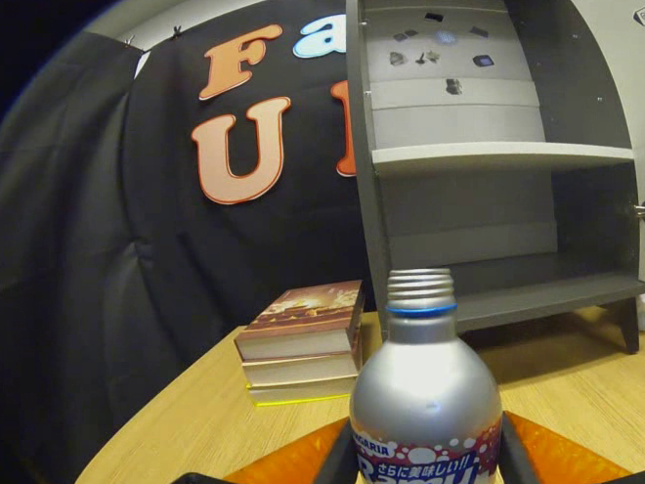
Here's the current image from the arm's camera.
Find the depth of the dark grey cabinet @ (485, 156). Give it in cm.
Roughly 30.6 cm.
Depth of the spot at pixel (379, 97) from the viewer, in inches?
Roughly 23.3 in.
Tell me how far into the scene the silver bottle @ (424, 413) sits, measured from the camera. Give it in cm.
Somewhere near 8.4 cm.
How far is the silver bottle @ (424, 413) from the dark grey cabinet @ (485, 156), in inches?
That's roughly 12.5 in.
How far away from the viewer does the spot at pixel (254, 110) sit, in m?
It's 0.852 m away.
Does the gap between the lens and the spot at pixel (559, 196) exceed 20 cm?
Yes.
